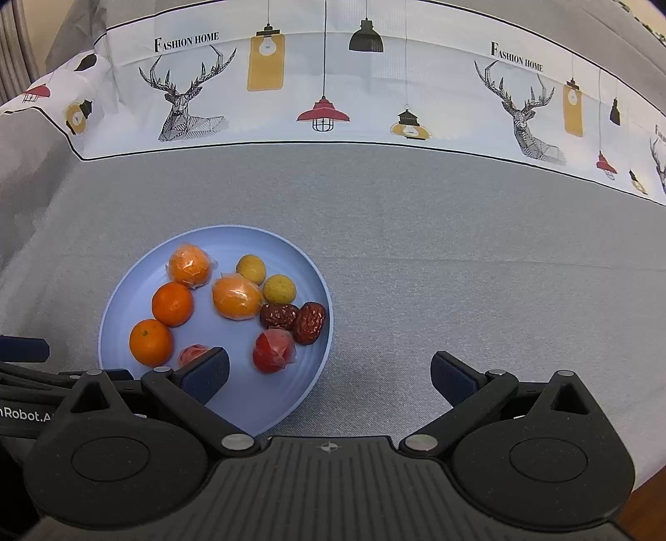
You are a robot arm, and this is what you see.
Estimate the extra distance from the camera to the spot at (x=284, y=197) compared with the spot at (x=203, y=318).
approximately 0.095 meters
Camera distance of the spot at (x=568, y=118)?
approximately 0.434 meters
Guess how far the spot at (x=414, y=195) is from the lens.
approximately 0.349 meters
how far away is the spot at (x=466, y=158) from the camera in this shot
approximately 0.408 meters
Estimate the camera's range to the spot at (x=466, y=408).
approximately 0.070 meters
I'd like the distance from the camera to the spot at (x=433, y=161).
approximately 0.394 meters
